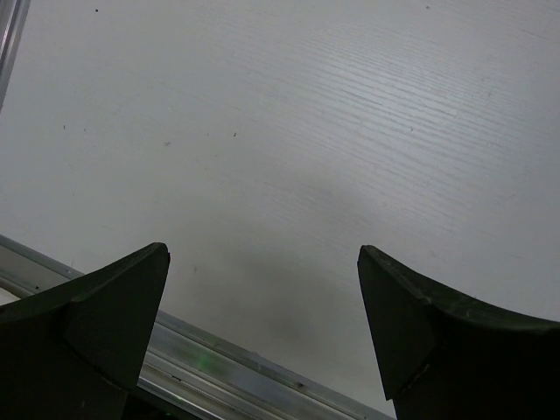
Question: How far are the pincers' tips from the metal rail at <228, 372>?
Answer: 0.184 m

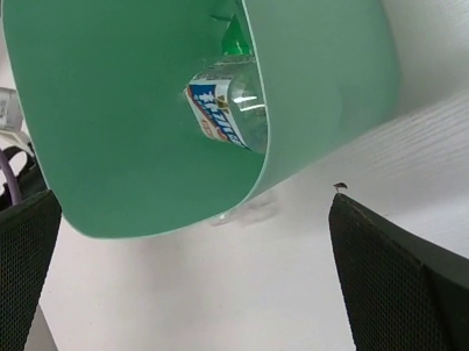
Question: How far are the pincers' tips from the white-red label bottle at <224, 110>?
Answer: 0.197 m

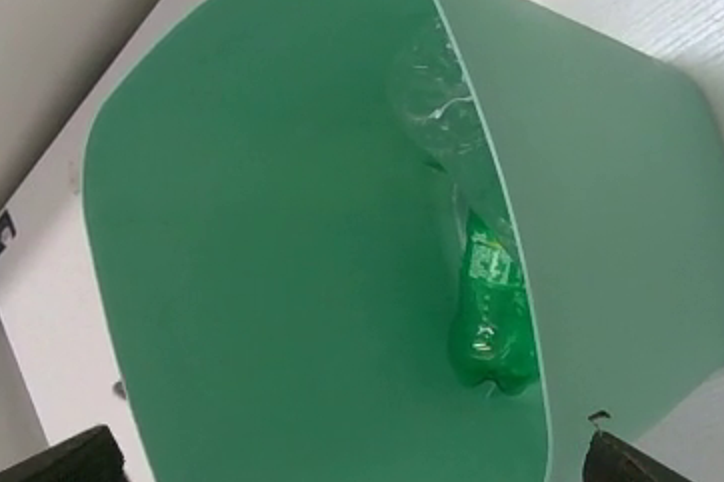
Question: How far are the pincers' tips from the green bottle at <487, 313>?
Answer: 0.324 m

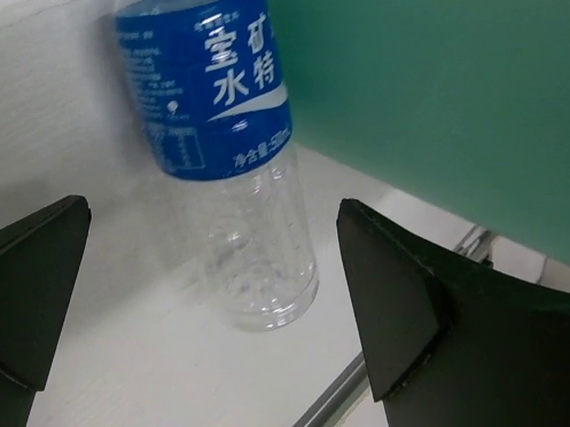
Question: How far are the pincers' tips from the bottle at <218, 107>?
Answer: 0.039 m

